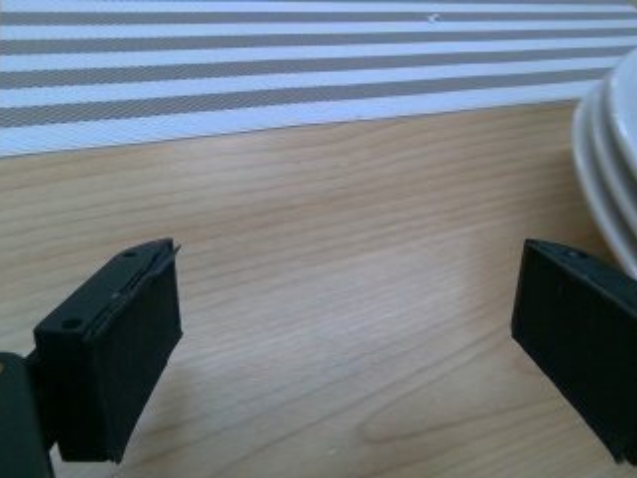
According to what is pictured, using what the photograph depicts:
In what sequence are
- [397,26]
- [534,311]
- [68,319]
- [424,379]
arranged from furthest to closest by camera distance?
[397,26], [424,379], [534,311], [68,319]

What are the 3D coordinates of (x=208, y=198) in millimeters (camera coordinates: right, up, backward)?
(-39, 14, -153)

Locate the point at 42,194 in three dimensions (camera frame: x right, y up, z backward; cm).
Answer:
(-9.1, 1.5, -13.9)

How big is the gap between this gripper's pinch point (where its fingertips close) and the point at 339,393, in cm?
3.8

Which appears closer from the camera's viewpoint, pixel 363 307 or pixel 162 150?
pixel 363 307

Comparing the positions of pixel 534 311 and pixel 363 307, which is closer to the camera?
pixel 534 311

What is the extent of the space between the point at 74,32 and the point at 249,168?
4.25 inches

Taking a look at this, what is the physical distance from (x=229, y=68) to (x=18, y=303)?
13.2 cm

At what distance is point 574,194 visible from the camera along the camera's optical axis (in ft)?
0.652

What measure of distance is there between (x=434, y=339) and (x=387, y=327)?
0.053 feet

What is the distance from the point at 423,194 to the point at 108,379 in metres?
0.140

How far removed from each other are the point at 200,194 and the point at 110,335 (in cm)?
9.4

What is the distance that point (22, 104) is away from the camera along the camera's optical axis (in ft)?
0.519

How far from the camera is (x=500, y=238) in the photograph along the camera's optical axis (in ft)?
0.564

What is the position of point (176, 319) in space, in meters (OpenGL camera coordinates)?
(-0.031, -0.017, -0.092)

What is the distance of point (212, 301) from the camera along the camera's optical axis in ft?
0.429

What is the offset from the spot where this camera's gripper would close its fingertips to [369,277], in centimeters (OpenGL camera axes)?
(1.0, -0.6, -3.4)

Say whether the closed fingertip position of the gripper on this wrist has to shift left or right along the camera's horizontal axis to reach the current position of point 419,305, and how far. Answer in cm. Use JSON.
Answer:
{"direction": "right", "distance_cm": 2.7}

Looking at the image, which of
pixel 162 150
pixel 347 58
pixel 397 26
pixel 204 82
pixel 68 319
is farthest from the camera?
pixel 397 26

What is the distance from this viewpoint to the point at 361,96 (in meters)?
0.207

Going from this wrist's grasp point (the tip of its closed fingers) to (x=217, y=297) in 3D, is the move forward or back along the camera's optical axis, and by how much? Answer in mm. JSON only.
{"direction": "forward", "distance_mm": 18}

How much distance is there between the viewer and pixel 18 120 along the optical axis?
0.154 metres

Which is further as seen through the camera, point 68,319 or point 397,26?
point 397,26

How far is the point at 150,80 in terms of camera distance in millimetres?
182

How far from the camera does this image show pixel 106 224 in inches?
5.43

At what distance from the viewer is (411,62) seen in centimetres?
23.4

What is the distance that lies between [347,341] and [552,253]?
6.7 centimetres
